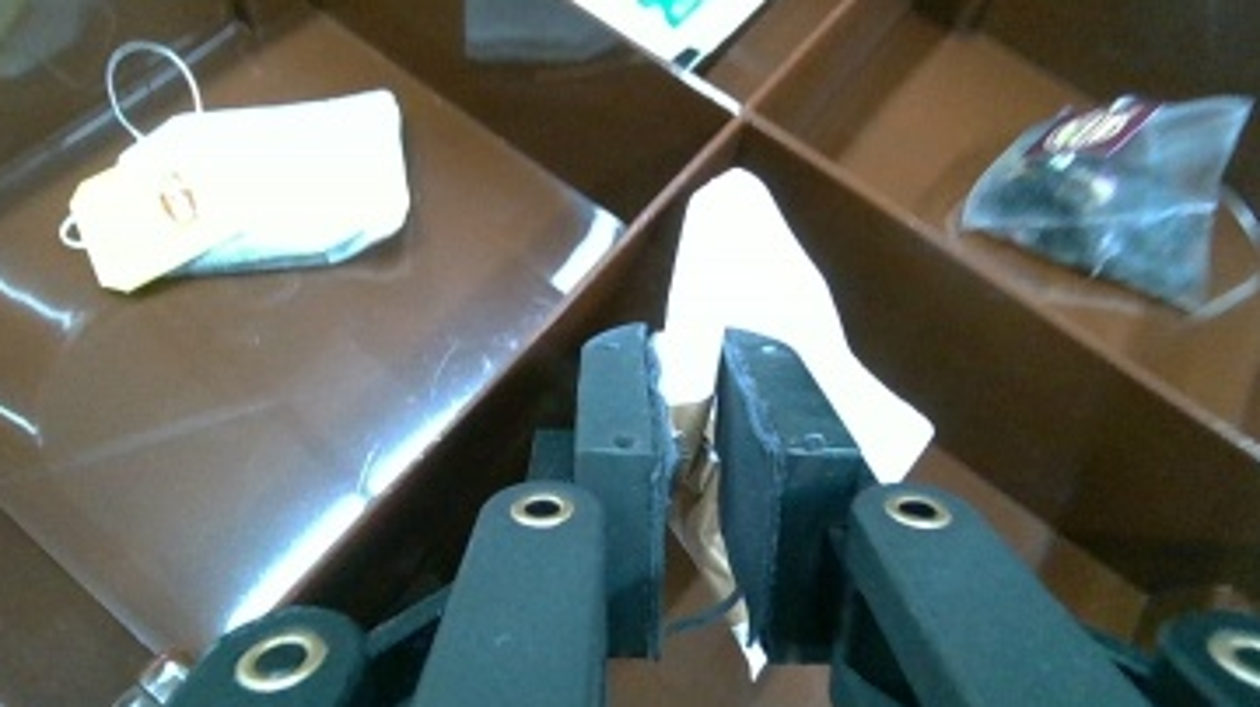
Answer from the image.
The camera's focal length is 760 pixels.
Question: To pick up the yellow tag at pixel <148, 222>, how wide is it across?
Answer: 24 mm

